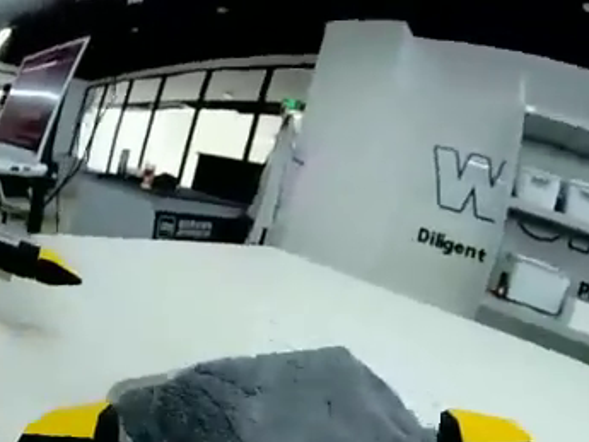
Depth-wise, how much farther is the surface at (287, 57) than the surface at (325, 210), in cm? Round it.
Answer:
99
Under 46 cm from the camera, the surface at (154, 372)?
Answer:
yes
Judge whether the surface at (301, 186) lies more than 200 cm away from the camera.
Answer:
yes
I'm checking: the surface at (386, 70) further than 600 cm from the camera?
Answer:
no
